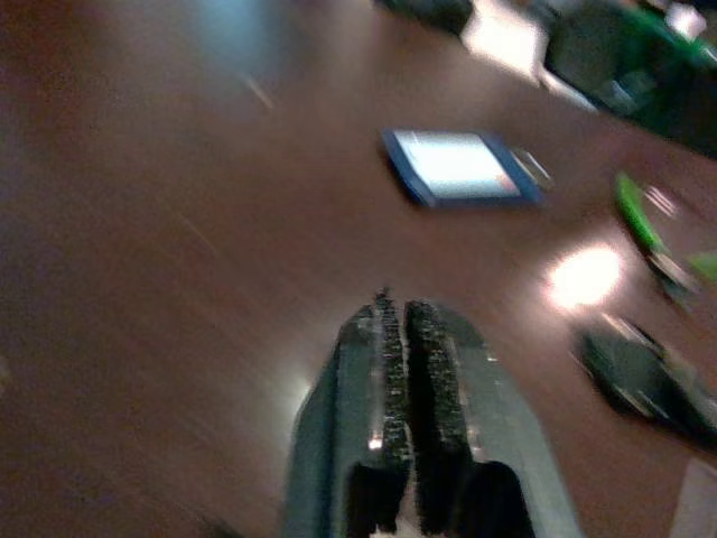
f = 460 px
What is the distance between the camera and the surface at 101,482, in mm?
~150 millimetres
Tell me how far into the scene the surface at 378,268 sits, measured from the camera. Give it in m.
~0.251 metres
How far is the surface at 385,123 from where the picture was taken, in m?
~0.381 metres
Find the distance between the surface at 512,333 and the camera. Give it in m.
~0.234 metres
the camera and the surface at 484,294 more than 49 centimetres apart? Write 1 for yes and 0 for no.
0
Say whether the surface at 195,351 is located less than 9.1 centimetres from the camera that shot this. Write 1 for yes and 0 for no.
0
